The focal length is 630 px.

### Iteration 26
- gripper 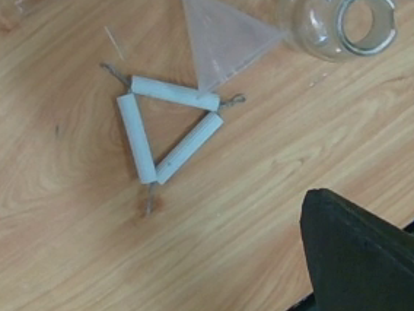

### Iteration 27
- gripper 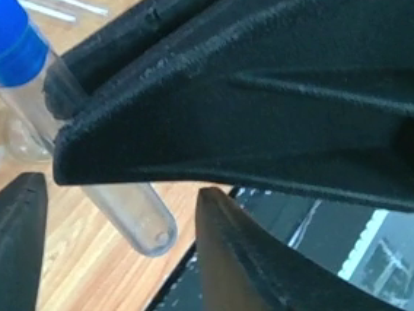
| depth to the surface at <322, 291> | 8.8 centimetres |
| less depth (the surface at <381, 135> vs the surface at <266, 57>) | the surface at <266, 57> |
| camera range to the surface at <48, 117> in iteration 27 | 11.2 centimetres |
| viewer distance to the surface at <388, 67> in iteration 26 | 41.3 centimetres |
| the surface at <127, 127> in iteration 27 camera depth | 11.1 centimetres |
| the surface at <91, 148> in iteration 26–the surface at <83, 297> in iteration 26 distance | 9.9 centimetres |
